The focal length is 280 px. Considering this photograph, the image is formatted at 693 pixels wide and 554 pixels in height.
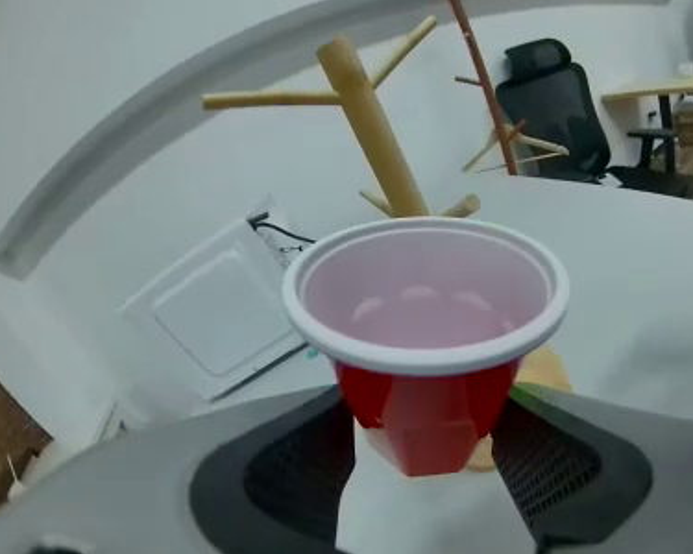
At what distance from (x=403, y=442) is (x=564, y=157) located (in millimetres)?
1422

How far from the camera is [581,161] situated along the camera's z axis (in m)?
0.931

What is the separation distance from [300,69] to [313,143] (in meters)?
0.269

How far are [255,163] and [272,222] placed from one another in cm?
47.1

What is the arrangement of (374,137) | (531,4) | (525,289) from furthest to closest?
(531,4) > (374,137) > (525,289)

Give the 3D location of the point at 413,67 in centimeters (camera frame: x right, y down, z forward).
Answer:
(21.7, -80.7, 87.7)

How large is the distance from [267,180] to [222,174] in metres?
0.155

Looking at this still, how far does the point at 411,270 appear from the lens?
9.5 cm

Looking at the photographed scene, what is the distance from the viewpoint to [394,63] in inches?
5.31

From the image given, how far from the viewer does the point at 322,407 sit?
0.263 feet

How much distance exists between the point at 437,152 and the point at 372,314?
1.106 metres

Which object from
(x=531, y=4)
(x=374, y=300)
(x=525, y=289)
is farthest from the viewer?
(x=531, y=4)

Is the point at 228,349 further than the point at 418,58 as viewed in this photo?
No

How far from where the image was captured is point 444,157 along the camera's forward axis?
3.353 ft

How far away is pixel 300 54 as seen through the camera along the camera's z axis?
820mm

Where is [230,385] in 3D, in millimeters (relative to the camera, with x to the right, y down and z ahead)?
(-231, 209, 540)

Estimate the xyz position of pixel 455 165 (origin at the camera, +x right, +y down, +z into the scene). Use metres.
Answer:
(0.441, -0.470, 1.039)

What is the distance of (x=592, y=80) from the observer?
3.119 feet

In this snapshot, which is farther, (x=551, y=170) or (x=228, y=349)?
(x=551, y=170)

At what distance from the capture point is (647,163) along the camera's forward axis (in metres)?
0.719

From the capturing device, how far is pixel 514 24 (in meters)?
0.822

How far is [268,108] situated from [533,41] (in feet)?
3.921

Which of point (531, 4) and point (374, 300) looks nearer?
point (374, 300)
